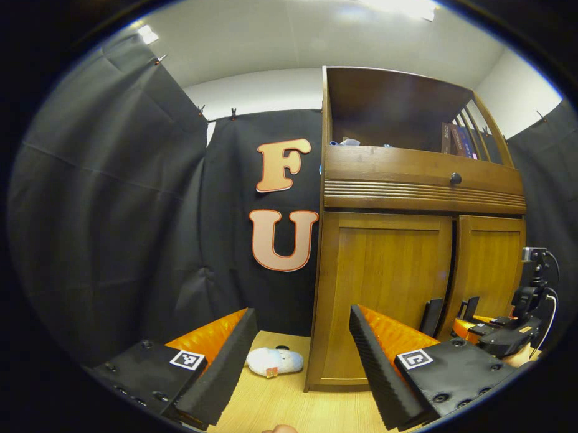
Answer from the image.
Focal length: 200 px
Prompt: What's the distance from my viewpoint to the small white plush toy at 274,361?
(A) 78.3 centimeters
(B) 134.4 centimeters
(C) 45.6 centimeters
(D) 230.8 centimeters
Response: (C) 45.6 centimeters

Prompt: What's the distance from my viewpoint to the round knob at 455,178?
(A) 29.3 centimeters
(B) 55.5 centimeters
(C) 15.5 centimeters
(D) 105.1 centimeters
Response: (A) 29.3 centimeters

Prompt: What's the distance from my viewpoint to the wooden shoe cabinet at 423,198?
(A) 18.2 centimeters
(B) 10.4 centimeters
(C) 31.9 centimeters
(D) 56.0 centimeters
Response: (C) 31.9 centimeters

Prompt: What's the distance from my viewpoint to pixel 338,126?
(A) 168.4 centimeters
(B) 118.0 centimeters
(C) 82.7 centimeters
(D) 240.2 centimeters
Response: (C) 82.7 centimeters

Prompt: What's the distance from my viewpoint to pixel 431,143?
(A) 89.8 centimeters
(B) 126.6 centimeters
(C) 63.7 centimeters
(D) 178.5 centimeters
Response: (C) 63.7 centimeters

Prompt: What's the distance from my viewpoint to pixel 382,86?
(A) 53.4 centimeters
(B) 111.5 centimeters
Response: (A) 53.4 centimeters

